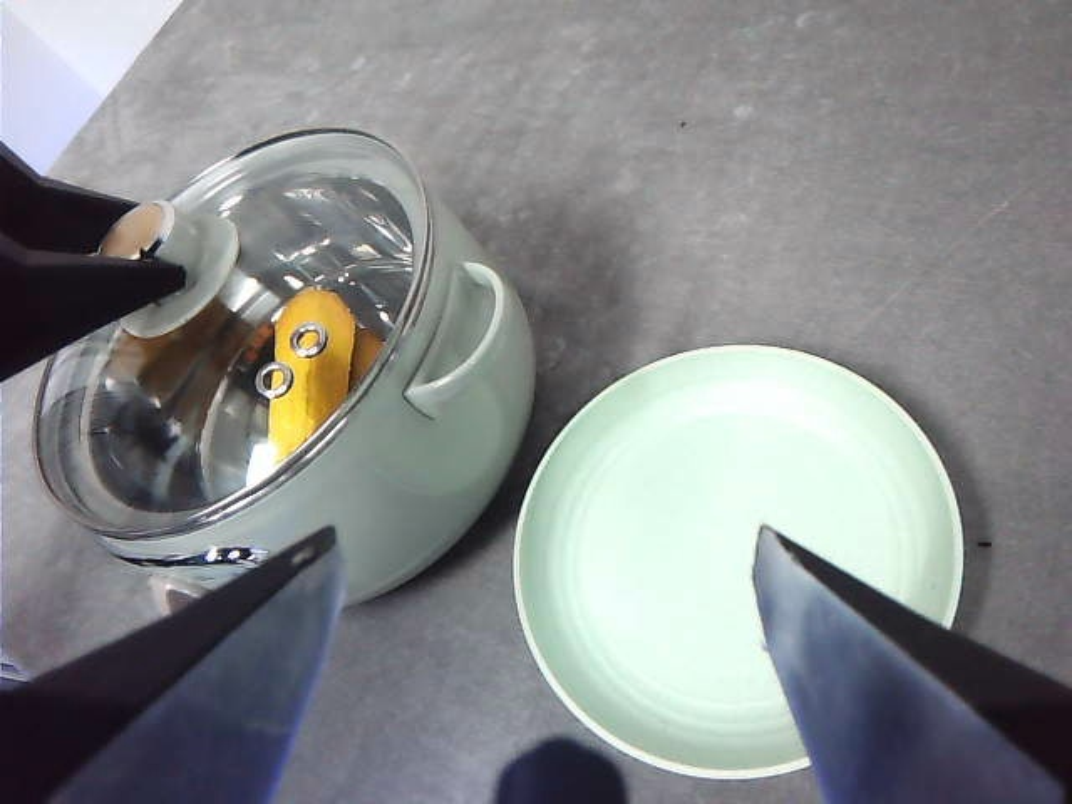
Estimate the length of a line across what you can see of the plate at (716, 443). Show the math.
Real size ≈ 20.1 cm
Edge pixels: (570, 709), (887, 396)
Size in the image = √((887 − 570)² + (709 − 396)²) = 445 px
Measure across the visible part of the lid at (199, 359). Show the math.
Real size ≈ 24.2 cm
Edge pixels: (79, 517), (370, 137)
Size in the image = √((370 − 79)² + (517 − 137)²) = 479 px
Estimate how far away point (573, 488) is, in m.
0.405
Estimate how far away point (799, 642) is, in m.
0.112
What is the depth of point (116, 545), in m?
0.347
